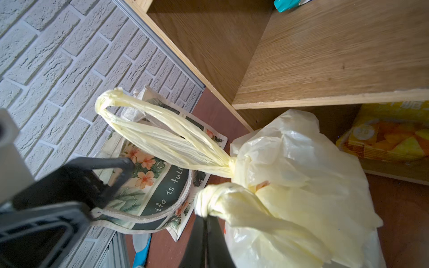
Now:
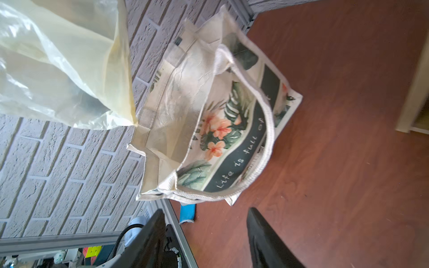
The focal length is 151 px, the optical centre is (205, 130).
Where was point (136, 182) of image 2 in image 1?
[96, 234]
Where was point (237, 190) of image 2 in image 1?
[164, 213]
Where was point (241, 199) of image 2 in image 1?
[184, 234]
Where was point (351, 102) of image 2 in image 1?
hidden
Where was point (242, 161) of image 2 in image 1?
[173, 189]
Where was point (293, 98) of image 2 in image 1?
[222, 140]
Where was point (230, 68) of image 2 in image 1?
[145, 118]
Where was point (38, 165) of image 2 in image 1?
out of view
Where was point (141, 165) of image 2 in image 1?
hidden
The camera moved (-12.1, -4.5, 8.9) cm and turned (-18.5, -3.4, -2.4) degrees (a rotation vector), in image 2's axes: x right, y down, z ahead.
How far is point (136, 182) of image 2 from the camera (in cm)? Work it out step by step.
In image 1: (96, 234)
Lens distortion: small, but non-square pixels can throw off triangulation
Estimated depth ≈ 63.3 cm
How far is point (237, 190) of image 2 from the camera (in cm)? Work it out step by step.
In image 1: (164, 213)
Lens distortion: small, but non-square pixels can throw off triangulation
Estimated depth ≈ 25.3 cm
